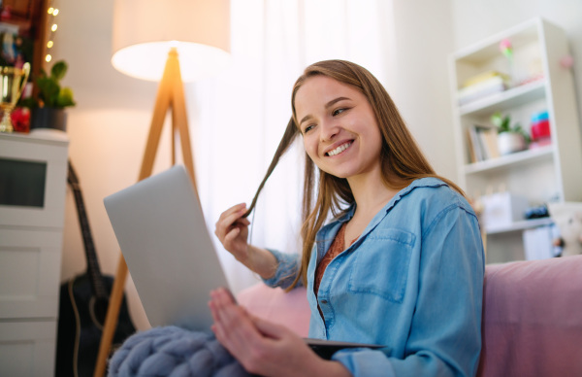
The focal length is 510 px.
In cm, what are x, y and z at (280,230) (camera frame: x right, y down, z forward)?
(-5, 19, 228)

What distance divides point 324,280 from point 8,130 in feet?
5.00

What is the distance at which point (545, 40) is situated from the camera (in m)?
2.57

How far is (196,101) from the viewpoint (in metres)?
2.57

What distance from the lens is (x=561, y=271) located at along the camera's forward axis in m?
0.79

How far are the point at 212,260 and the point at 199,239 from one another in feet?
0.10

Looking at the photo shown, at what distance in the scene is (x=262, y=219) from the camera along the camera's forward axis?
7.58 feet

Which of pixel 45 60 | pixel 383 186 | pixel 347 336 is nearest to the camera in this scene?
pixel 347 336

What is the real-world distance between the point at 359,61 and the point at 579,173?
1242 mm

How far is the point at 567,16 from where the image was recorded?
8.96 feet

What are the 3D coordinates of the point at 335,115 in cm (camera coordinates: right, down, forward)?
(9, -15, 104)

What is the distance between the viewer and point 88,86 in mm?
2365

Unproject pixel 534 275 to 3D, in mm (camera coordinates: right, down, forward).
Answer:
(391, 139, 818)

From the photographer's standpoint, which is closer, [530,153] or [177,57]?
[177,57]

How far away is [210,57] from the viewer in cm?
207

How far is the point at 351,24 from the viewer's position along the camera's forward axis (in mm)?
2719

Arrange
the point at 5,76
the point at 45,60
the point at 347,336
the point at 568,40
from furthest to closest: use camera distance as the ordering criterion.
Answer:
the point at 568,40, the point at 45,60, the point at 5,76, the point at 347,336

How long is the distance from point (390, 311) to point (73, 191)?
1.70 m

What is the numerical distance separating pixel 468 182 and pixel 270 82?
131 centimetres

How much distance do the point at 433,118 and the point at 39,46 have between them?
213 centimetres

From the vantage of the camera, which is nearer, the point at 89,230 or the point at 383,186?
the point at 383,186

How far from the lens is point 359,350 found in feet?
2.15

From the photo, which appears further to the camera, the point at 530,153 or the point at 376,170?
the point at 530,153
